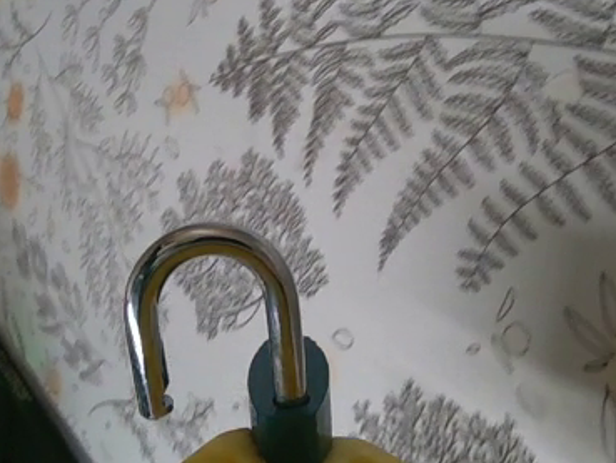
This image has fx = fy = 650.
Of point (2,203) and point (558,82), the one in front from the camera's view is point (558,82).
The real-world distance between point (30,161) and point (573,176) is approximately 0.253 metres.
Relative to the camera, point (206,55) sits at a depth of 0.196 metres.
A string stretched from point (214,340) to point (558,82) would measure 0.121 metres.
